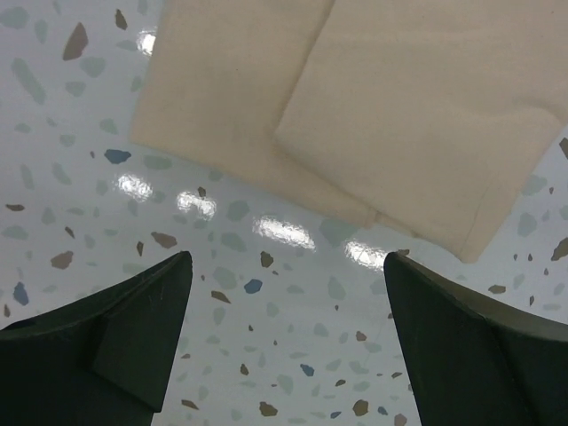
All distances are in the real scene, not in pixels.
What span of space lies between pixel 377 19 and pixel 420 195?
0.349 ft

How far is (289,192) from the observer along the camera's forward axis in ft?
0.77

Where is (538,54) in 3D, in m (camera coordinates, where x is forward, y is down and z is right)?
(0.198, -0.094, 0.142)

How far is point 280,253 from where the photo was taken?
27.7 cm

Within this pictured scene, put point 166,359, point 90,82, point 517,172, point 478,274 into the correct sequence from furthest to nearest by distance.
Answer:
point 478,274
point 90,82
point 517,172
point 166,359

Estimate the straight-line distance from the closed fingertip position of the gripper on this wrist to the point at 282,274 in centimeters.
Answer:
13.6

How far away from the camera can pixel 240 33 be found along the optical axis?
0.21 meters

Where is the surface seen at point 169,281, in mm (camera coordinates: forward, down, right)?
(121, 22, -42)

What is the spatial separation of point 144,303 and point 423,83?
0.623 ft

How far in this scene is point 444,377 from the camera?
9.3 cm

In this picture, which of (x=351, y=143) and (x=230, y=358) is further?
(x=230, y=358)

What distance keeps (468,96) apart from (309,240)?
0.475 feet

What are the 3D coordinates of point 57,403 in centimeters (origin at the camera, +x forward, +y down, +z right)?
(6.6, 3.5, -4.5)

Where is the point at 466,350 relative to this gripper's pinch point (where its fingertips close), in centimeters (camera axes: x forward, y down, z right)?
(-6.9, 1.3, 4.2)

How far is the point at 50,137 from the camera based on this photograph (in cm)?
25.5

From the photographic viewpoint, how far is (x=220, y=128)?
0.22 metres

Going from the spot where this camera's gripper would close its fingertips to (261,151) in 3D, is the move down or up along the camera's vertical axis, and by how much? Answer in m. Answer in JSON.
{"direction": "up", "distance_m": 0.061}

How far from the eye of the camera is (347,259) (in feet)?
0.91

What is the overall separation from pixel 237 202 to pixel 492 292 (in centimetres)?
21.8

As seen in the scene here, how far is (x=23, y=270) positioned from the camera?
0.29 meters

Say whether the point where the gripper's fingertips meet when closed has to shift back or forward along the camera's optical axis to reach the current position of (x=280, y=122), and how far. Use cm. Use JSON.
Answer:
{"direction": "forward", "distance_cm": 6.3}

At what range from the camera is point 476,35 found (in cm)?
19.5

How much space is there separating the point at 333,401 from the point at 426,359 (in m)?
0.25

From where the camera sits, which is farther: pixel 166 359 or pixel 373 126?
pixel 373 126

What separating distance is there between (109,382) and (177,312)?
0.157ft

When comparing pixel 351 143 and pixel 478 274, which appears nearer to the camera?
pixel 351 143

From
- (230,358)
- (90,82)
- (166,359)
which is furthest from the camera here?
(230,358)
